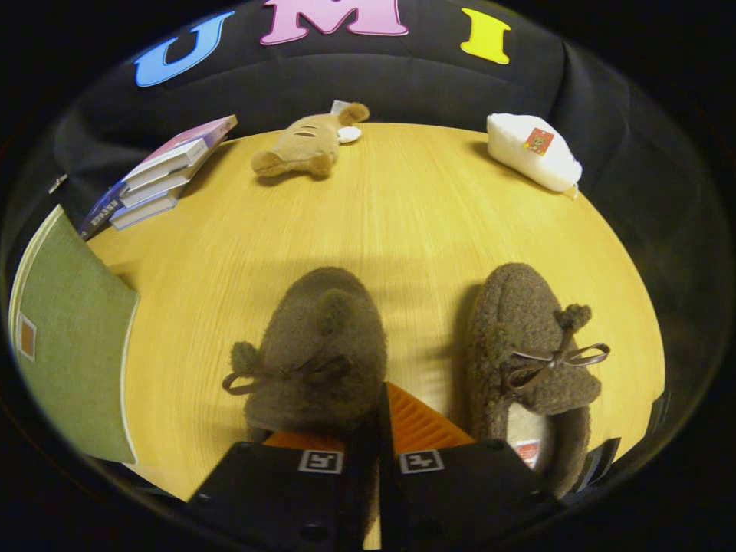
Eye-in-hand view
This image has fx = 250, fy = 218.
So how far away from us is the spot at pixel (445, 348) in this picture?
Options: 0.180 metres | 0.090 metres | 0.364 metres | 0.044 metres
0.180 metres
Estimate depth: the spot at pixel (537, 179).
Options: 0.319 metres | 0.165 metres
0.319 metres
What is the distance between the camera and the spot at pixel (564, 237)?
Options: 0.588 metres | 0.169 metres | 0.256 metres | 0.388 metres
0.256 metres
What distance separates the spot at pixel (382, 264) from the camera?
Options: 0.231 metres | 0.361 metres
0.231 metres
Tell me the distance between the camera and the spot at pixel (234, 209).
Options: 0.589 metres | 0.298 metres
0.298 metres
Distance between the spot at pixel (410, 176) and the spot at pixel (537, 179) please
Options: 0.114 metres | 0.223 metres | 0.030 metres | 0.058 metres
0.223 metres
